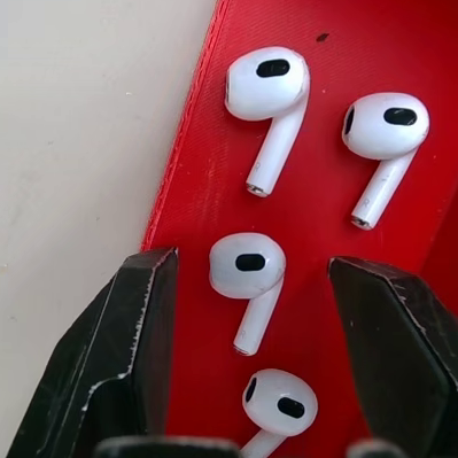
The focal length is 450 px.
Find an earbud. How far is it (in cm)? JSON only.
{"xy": [268, 82], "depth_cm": 9.4}
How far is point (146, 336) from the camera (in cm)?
6.9
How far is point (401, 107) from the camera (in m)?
0.098
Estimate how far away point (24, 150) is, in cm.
10.4
